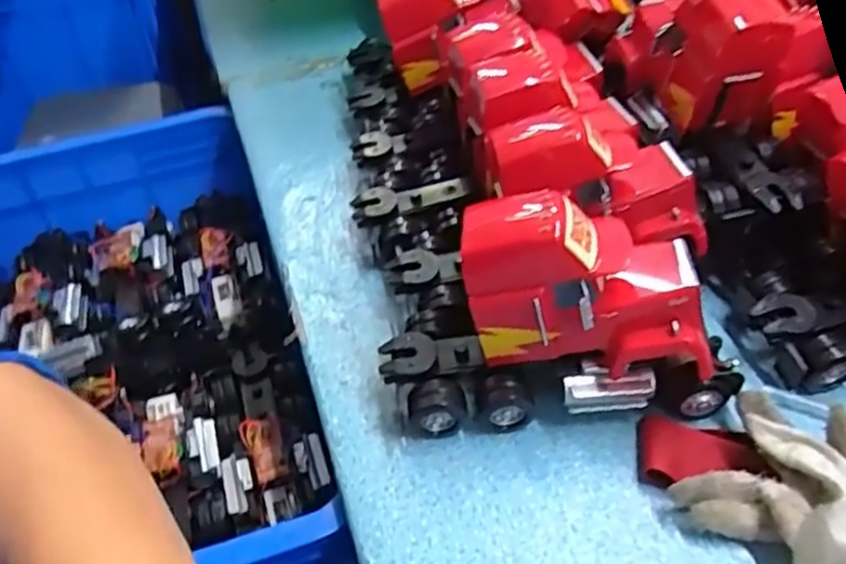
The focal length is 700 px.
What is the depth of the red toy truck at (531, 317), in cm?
38.0
